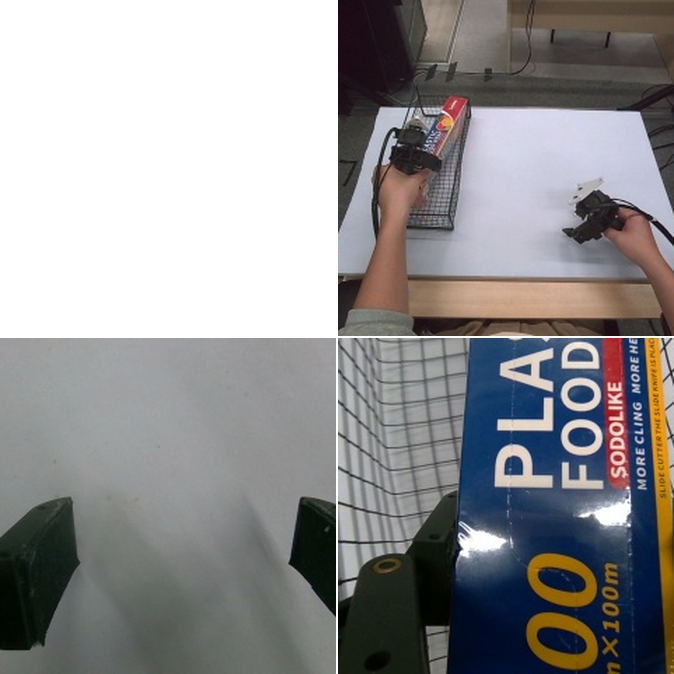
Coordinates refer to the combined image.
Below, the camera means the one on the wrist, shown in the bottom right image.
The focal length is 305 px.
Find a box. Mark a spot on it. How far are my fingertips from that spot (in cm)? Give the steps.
Where the fingertips would meet: pixel (551, 511), depth ≈ 11.2 cm
Box: pixel (564, 506), depth ≈ 7.6 cm
Ahead = object depth - fingertip depth = 7.6 - 11.2 = -3.6 cm
Right of the fingertips ≈ 0.0 cm
Down from the fingertips ≈ -0.2 cm
Total distance = √(ahead² + right² + down²) = √((-3.6)² + 0.0² + (-0.2)²) = 3.6 cm
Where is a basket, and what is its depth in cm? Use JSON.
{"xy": [388, 443], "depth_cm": 17.9}
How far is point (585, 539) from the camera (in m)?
0.074
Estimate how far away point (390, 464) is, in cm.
17.8
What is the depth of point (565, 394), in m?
0.082
